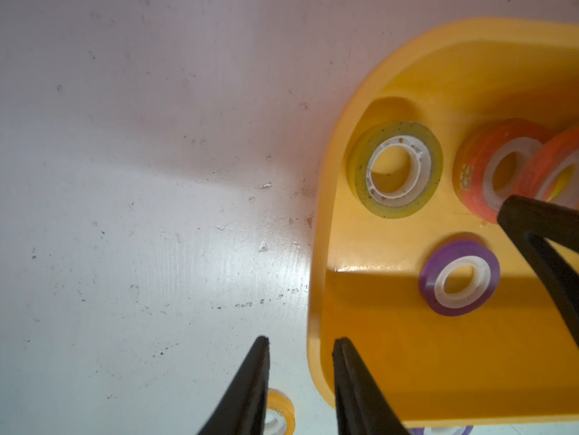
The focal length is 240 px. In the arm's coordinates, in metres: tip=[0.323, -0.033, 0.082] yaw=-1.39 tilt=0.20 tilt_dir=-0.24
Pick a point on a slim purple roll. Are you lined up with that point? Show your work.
Slim purple roll: pixel (464, 248)
Spot straight below the gripper: (291, 262)
Gap right in the picture ≈ 0.114 m
Gap up in the picture ≈ 0.009 m
Picture right, in the arm's axes = (cos(yaw), sin(yaw)) = (cos(-1.39), sin(-1.39)) = (0.180, -0.984)
Picture up, in the arm's axes = (-sin(yaw), cos(yaw)) = (0.984, 0.180)
Move = gap right × picture right + gap up × picture up = 0.114 × (0.180, -0.984) + 0.009 × (0.984, 0.180) = (0.029, -0.111) m
Target = tip + move = (0.323, -0.033) + (0.029, -0.111) = (0.352, -0.144) m
Distance to move = √(0.029² + (-0.111)²) = 0.115 m
Lined up (within 0.02 m)? 0.115 ≥ 0.02, so no
